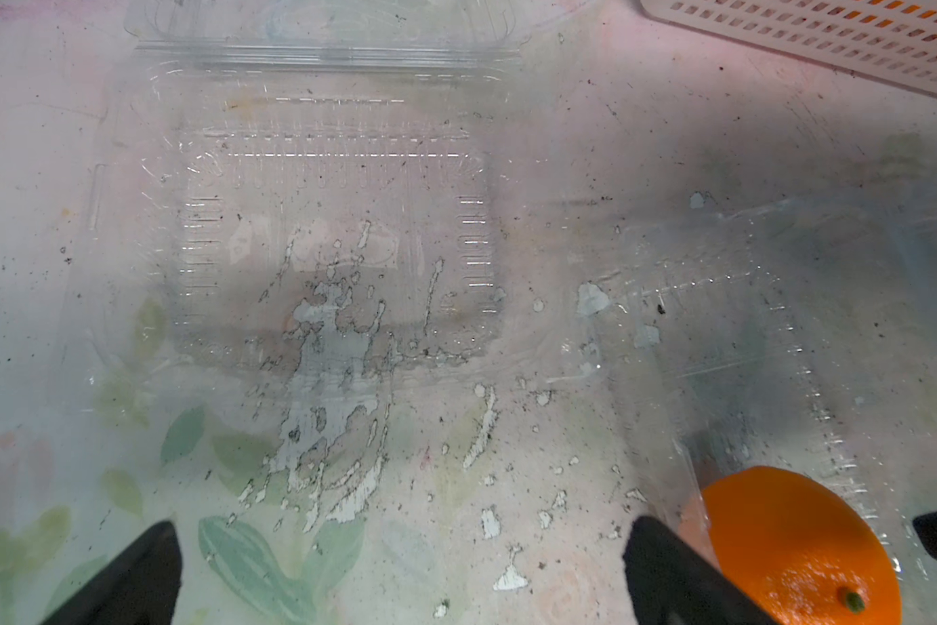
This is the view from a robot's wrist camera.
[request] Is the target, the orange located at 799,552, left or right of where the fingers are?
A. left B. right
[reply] B
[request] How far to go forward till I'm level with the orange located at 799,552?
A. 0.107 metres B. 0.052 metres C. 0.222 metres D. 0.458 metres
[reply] B
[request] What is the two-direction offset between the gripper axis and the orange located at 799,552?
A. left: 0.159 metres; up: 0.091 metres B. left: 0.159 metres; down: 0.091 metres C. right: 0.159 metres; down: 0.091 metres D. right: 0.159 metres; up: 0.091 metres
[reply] C
